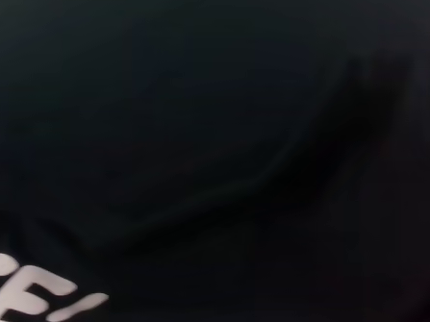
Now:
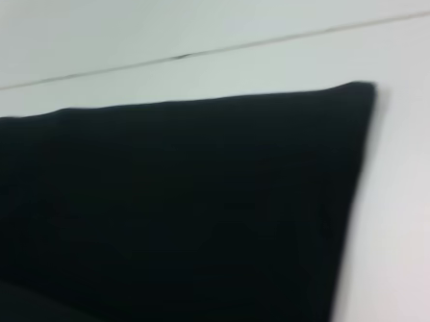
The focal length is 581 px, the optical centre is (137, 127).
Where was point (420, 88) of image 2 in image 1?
out of view
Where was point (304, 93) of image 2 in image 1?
out of view
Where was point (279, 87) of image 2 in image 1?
out of view
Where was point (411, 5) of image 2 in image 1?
out of view
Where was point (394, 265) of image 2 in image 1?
out of view
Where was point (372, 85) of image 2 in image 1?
out of view
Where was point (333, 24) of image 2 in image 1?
out of view
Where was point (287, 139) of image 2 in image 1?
out of view
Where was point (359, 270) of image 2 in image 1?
out of view
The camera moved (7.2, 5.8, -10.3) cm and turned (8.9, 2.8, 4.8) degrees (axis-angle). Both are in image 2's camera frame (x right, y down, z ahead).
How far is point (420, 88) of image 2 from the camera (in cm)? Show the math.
Match in image 1: out of view, so can't triangulate
Depth by eye ≈ 34.1 cm
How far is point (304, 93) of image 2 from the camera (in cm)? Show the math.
Match in image 1: out of view, so can't triangulate
Depth by eye ≈ 37.9 cm
